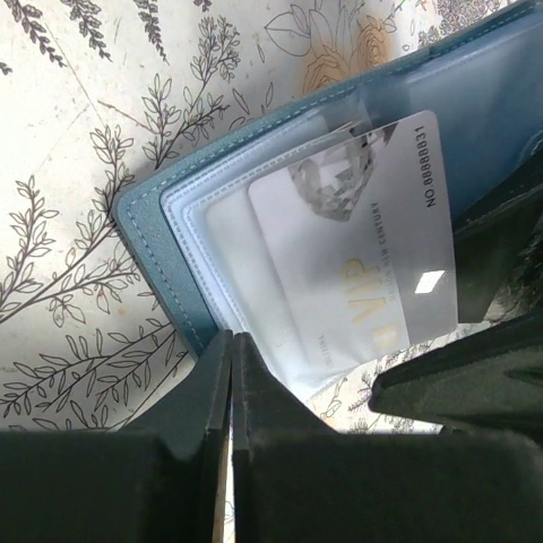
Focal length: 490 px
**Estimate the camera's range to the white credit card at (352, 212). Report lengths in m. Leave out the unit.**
0.138

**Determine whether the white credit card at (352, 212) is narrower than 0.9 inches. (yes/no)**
no

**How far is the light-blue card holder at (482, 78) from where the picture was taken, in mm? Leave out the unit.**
140

